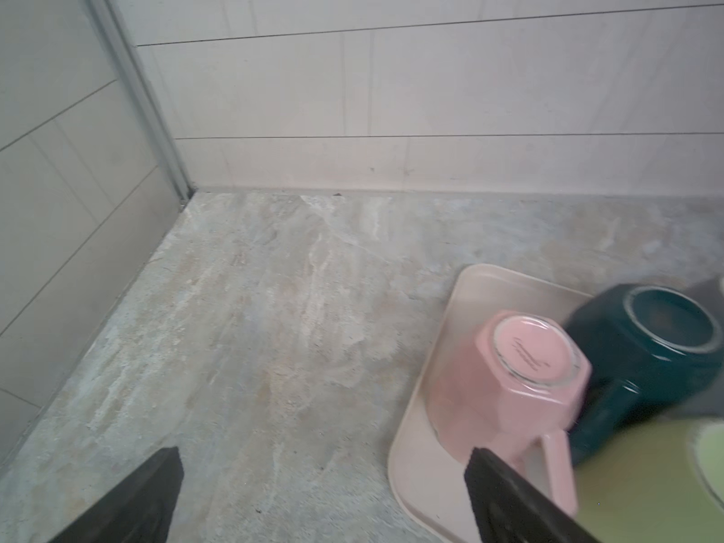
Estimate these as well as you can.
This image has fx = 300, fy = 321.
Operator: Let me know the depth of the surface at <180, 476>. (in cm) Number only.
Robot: 8
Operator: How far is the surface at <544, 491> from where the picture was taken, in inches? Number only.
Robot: 8
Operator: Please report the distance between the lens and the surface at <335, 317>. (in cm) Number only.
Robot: 35
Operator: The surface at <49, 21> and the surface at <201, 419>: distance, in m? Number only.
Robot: 0.46
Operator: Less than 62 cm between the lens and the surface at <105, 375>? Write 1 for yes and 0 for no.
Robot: 1
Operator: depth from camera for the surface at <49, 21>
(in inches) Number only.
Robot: 13
